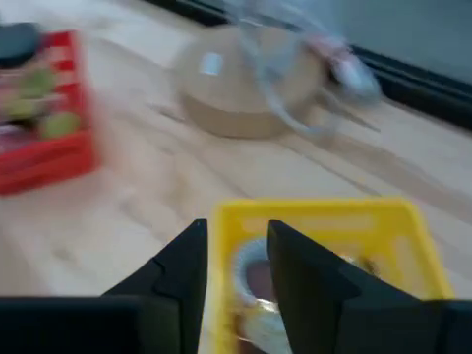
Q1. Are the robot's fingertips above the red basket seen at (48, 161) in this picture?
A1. no

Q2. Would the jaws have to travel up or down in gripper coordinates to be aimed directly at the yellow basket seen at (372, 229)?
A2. down

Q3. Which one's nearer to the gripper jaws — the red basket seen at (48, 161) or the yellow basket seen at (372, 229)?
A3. yellow basket

